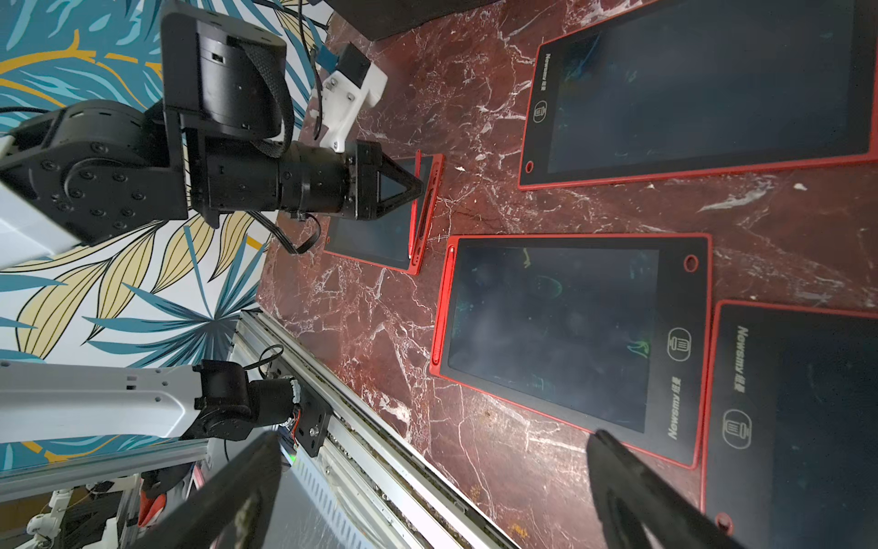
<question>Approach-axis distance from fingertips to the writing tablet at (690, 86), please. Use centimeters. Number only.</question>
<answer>20.0</answer>
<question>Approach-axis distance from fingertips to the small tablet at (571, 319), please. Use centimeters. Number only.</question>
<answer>14.9</answer>
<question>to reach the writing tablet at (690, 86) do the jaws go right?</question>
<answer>Yep</answer>
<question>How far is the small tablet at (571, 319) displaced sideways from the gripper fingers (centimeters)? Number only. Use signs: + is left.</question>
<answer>-11.4</answer>
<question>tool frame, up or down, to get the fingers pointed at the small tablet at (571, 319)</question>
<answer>down</answer>
